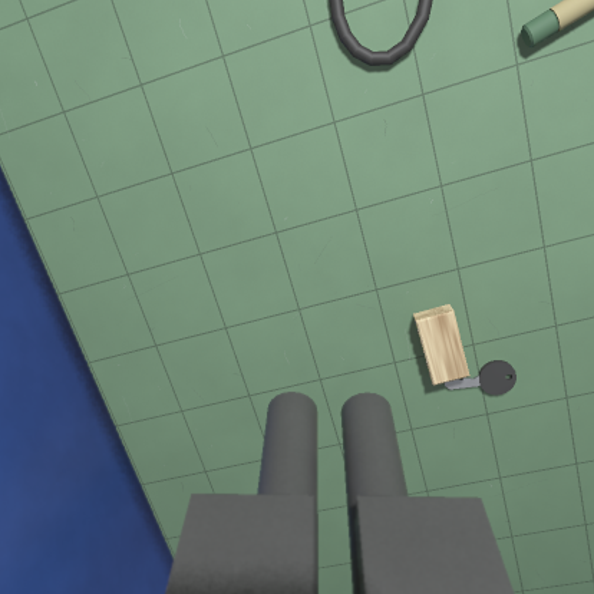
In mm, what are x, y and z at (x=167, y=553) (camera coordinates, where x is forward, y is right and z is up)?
(792, -204, -403)

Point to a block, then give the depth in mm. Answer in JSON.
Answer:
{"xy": [441, 345], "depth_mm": 298}

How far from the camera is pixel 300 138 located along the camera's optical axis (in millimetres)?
293

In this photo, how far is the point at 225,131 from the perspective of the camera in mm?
296

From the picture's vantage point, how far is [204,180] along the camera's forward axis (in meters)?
0.304

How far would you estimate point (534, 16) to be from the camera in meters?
0.266

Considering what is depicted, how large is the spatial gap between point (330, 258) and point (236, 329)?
0.243ft

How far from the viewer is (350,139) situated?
0.952 feet

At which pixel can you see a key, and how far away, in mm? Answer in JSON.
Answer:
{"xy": [489, 378], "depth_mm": 313}

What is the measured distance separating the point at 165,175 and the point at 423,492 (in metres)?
0.261

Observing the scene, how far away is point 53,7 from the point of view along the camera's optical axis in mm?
289

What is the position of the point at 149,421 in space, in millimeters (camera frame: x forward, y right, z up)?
(349, -100, -85)

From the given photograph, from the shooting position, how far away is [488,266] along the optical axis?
0.982 feet

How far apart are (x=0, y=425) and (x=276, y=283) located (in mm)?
410

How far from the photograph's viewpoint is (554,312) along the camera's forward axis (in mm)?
302

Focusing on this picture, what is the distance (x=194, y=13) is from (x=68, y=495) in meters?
0.559
